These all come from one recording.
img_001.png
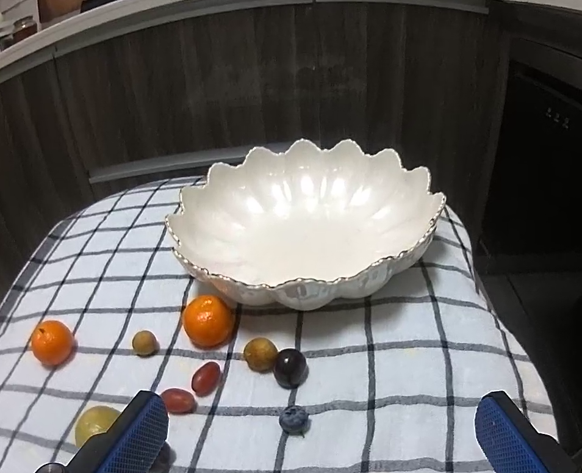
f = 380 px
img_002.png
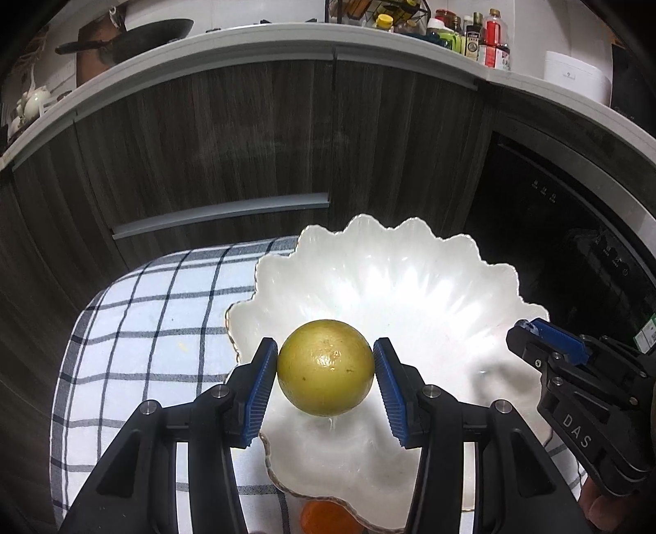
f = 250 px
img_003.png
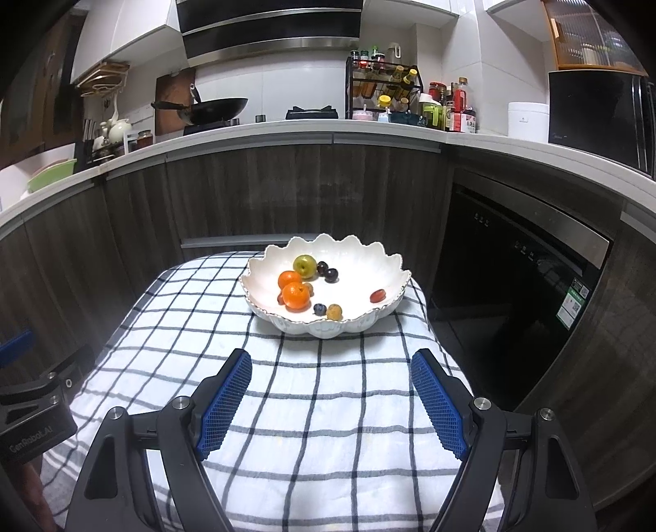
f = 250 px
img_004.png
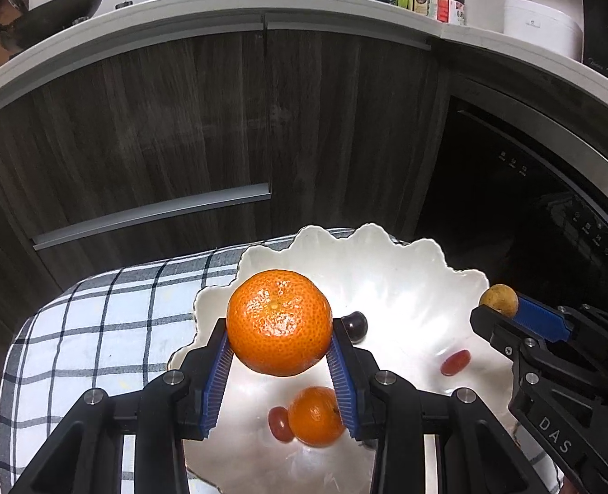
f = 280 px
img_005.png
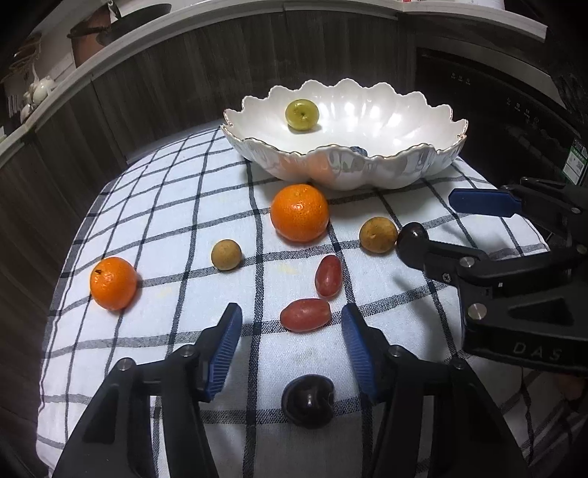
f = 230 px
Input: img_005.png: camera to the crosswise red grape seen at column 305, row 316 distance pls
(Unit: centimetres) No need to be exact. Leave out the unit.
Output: 12
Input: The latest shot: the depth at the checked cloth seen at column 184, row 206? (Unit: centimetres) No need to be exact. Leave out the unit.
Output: 22
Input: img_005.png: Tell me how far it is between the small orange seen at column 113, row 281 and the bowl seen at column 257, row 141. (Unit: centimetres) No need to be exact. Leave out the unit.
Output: 15
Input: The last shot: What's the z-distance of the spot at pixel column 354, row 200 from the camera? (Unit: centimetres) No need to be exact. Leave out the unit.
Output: 20
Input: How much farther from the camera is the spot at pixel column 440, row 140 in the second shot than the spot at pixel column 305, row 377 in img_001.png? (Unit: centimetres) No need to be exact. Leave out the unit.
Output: 21
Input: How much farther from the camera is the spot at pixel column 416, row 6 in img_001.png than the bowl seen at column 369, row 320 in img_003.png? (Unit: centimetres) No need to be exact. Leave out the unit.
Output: 29
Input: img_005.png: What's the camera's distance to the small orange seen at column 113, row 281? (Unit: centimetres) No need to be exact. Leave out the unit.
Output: 13
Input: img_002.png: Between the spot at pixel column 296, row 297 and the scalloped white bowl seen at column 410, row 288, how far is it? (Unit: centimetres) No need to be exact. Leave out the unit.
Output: 13
